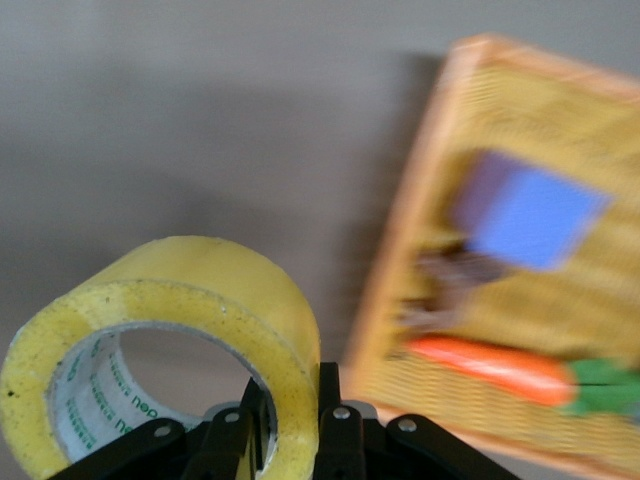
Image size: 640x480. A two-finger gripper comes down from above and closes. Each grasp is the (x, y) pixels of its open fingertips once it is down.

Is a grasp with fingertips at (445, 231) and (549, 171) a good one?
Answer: No

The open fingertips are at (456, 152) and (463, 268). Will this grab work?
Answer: No

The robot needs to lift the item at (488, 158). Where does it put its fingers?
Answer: [[495, 259], [539, 153]]

